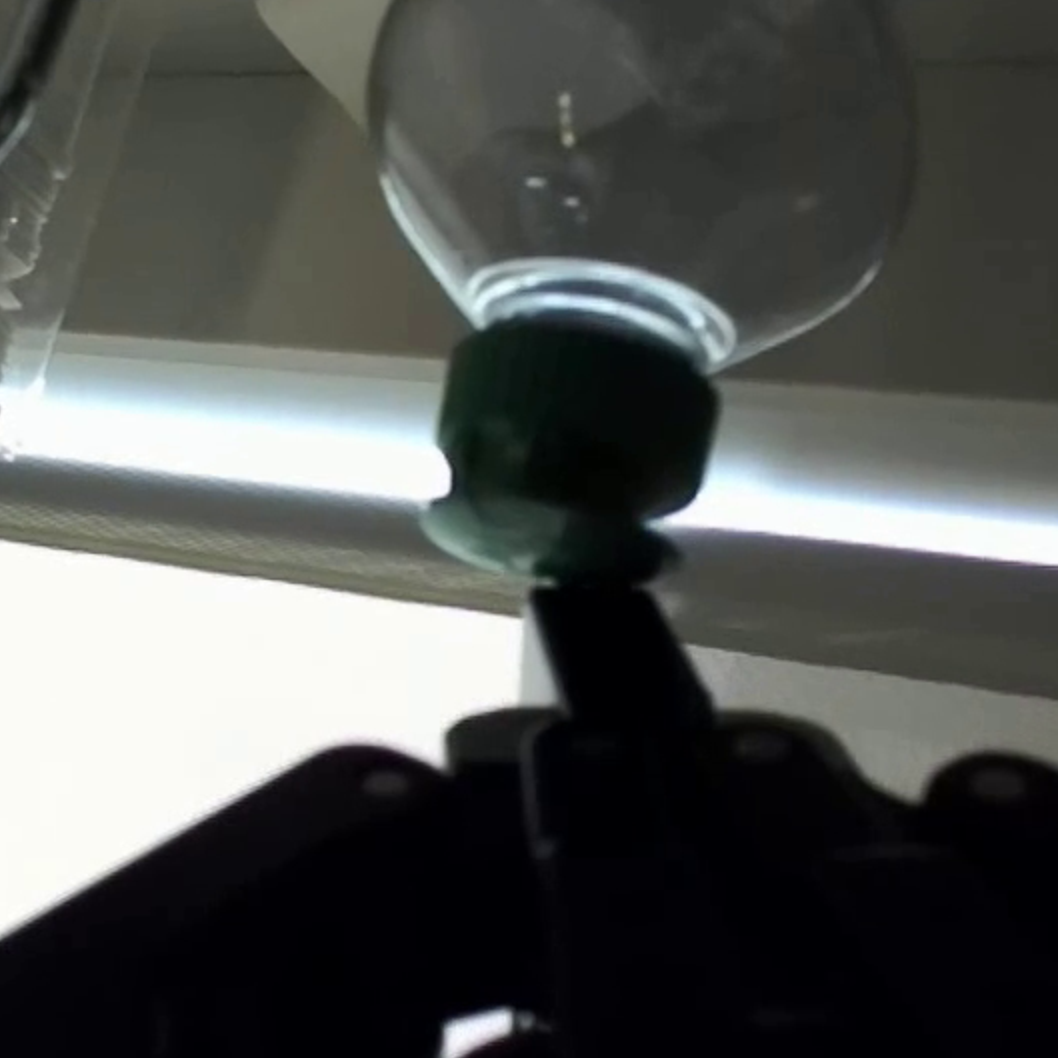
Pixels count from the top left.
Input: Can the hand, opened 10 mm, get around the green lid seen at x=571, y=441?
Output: No.
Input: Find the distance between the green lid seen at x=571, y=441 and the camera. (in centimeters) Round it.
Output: 15 cm.
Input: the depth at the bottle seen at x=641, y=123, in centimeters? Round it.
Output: 15 cm.
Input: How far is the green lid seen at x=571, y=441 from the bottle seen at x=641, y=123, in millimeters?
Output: 34 mm.
